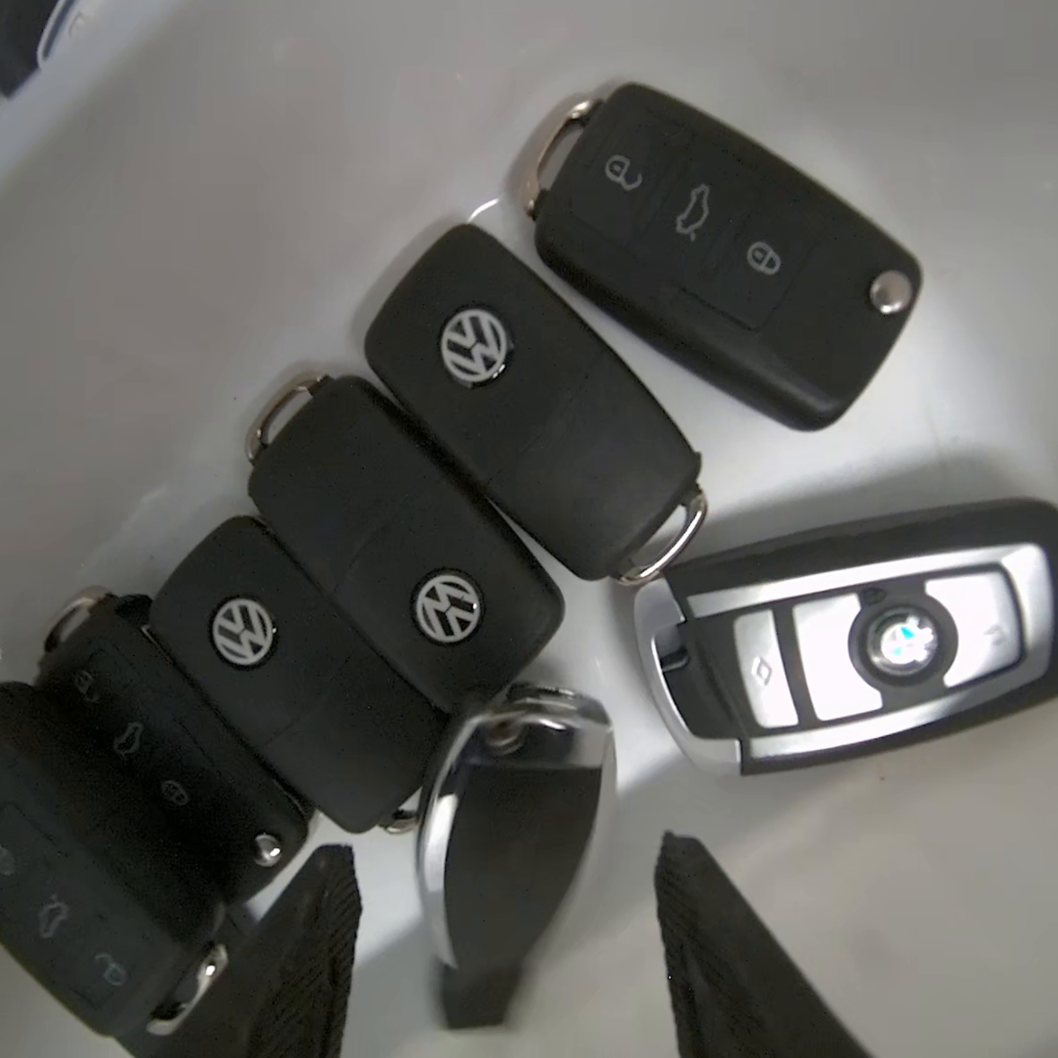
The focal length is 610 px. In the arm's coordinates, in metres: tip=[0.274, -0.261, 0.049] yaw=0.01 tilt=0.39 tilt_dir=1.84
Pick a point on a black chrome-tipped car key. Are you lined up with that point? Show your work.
Black chrome-tipped car key: at (490, 360)
Where the gripper would land: (509, 794)
Gap right in the picture ≈ -0.003 m
Gap up in the picture ≈ 0.076 m
Picture right, in the arm's axes = (cos(yaw), sin(yaw)) = (cos(0.01), sin(0.01)) = (1.000, 0.010)
Picture up, in the arm's axes = (-sin(yaw), cos(yaw)) = (-0.010, 1.000)
Move = gap right · picture right + gap up · picture up = -0.003 · (1.000, 0.010) + 0.076 · (-0.010, 1.000) = (-0.004, 0.076) m
Goal = tip + move = (0.274, -0.261) + (-0.004, 0.076) = (0.270, -0.185) m
Distance to move = √((-0.004)² + 0.076²) = 0.076 m
Lined up (within 0.02 m)? 0.076 ≥ 0.02, so no
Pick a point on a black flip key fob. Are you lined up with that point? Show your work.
Black flip key fob: at (382, 525)
Where the gripper would land: (509, 794)
Gap right in the picture ≈ -0.024 m
Gap up in the picture ≈ 0.048 m
Picture right, in the arm's axes = (cos(yaw), sin(yaw)) = (cos(0.01), sin(0.01)) = (1.000, 0.010)
Picture up, in the arm's axes = (-sin(yaw), cos(yaw)) = (-0.010, 1.000)
Move = gap right · picture right + gap up · picture up = -0.024 · (1.000, 0.010) + 0.048 · (-0.010, 1.000) = (-0.024, 0.048) m
Goal = tip + move = (0.274, -0.261) + (-0.024, 0.048) = (0.250, -0.213) m
Distance to move = √((-0.024)² + 0.048²) = 0.054 m
Lined up (within 0.02 m)? 0.054 ≥ 0.02, so no
